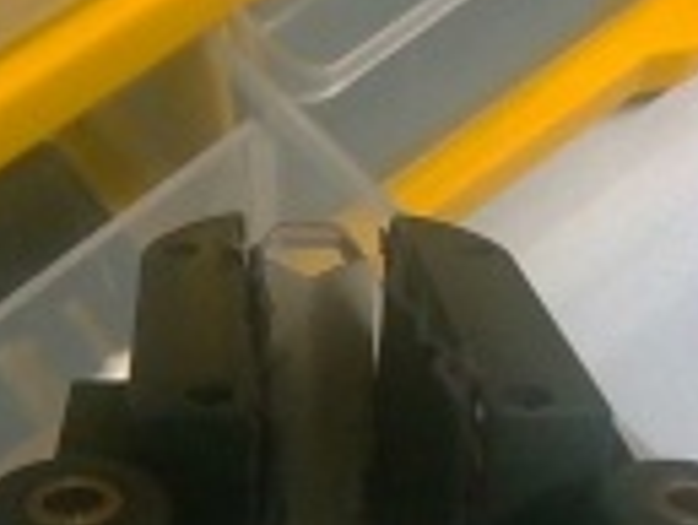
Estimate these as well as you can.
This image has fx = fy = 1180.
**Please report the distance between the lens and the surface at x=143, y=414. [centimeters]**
7.7 cm

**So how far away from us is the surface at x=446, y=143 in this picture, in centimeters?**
23.3 cm

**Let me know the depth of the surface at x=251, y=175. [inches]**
5.8 in

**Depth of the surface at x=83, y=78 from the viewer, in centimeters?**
13.0 cm

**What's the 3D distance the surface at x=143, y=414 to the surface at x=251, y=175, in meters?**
0.073 m

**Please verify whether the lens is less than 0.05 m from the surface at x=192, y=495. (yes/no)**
no

